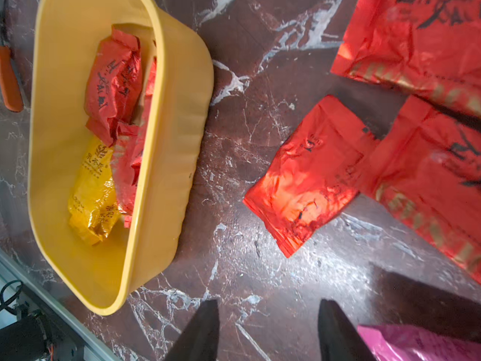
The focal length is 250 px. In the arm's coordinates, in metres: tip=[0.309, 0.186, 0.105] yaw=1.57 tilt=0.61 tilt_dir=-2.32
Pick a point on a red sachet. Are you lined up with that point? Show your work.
Red sachet: pixel (304, 190)
Spot straight below the gripper: (329, 237)
Gap right in the image ≈ -0.010 m
Gap up in the image ≈ 0.035 m
Image right, in the arm's axes = (cos(yaw), sin(yaw)) = (cos(1.57), sin(1.57)) = (0.001, 1.000)
Image up, in the arm's axes = (-sin(yaw), cos(yaw)) = (-1.000, 0.001)
Move = gap right × image right + gap up × image up = -0.010 × (0.001, 1.000) + 0.035 × (-1.000, 0.001) = (-0.035, -0.010) m
New position = tip + move = (0.309, 0.186) + (-0.035, -0.010) = (0.274, 0.176) m
Distance to move = √((-0.035)² + (-0.010)²) = 0.036 m
Lined up (within 0.02 m)? 0.036 ≥ 0.02, so no
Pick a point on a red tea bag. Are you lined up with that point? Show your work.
Red tea bag: pixel (114, 79)
Spot straight below the gripper: (329, 237)
Gap right in the image ≈ -0.185 m
Gap up in the image ≈ 0.115 m
Image right, in the arm's axes = (cos(yaw), sin(yaw)) = (cos(1.57), sin(1.57)) = (0.001, 1.000)
Image up, in the arm's axes = (-sin(yaw), cos(yaw)) = (-1.000, 0.001)
Move = gap right × image right + gap up × image up = -0.185 × (0.001, 1.000) + 0.115 × (-1.000, 0.001) = (-0.115, -0.185) m
New position = tip + move = (0.309, 0.186) + (-0.115, -0.185) = (0.194, 0.001) m
Distance to move = √((-0.115)² + (-0.185)²) = 0.218 m
Lined up (within 0.02 m)? 0.218 ≥ 0.02, so no
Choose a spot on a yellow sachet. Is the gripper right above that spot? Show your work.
Yellow sachet: pixel (92, 201)
Spot straight below the gripper: (329, 237)
Gap right in the image ≈ -0.221 m
Gap up in the image ≈ 0.010 m
Image right, in the arm's axes = (cos(yaw), sin(yaw)) = (cos(1.57), sin(1.57)) = (0.001, 1.000)
Image up, in the arm's axes = (-sin(yaw), cos(yaw)) = (-1.000, 0.001)
Move = gap right × image right + gap up × image up = -0.221 × (0.001, 1.000) + 0.010 × (-1.000, 0.001) = (-0.010, -0.221) m
New position = tip + move = (0.309, 0.186) + (-0.010, -0.221) = (0.299, -0.035) m
Distance to move = √((-0.010)² + (-0.221)²) = 0.221 m
Lined up (within 0.02 m)? 0.221 ≥ 0.02, so no
